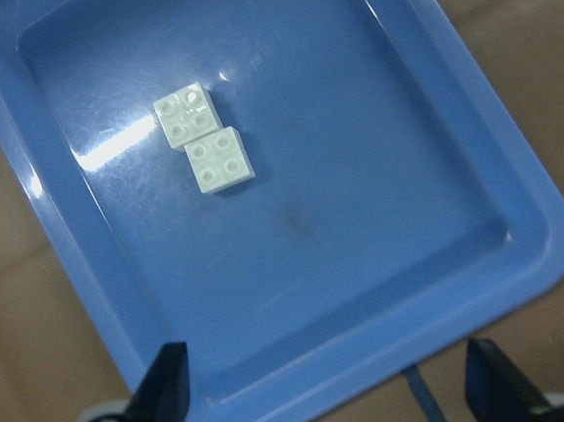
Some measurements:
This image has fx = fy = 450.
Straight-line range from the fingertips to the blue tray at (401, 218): 13.6 centimetres.
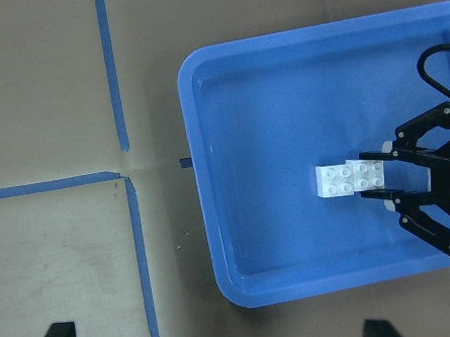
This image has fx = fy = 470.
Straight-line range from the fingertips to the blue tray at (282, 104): 36.9 centimetres.
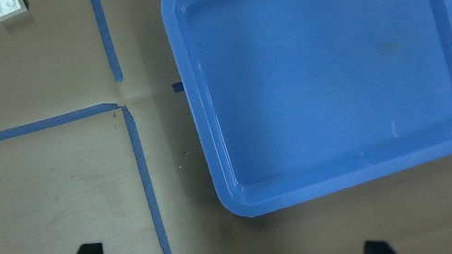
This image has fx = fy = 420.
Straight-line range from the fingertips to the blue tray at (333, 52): 35.8 centimetres.
